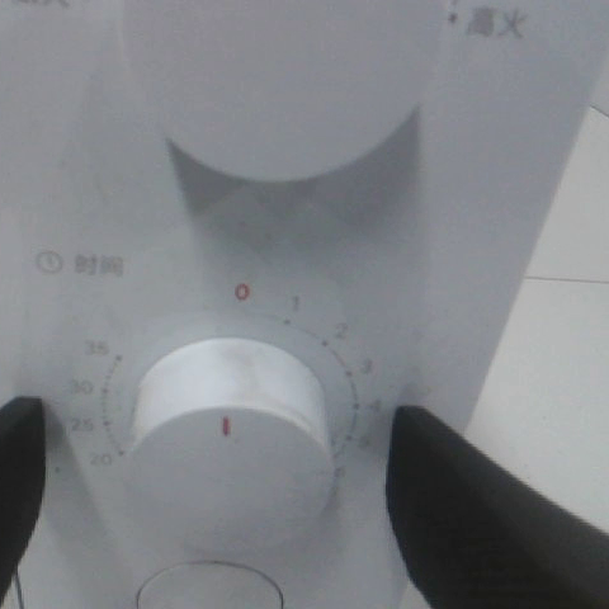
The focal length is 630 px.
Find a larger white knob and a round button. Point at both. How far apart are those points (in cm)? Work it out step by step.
Larger white knob: pixel (274, 89), depth ~ 7.6 cm
Round button: pixel (206, 591), depth ~ 15.2 cm
Offset across the image ~ 9.7 cm
Depth offset = 15.2 - 7.6 = 7.6 cm
Distance = sqrt(offset across the image**2 + depth offset**2) = sqrt(9.7**2 + 7.6**2) = 12.3 cm
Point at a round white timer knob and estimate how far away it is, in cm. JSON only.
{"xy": [232, 437], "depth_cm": 10.5}
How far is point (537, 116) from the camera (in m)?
0.09
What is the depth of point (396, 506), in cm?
11.6
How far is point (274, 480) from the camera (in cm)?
11.0
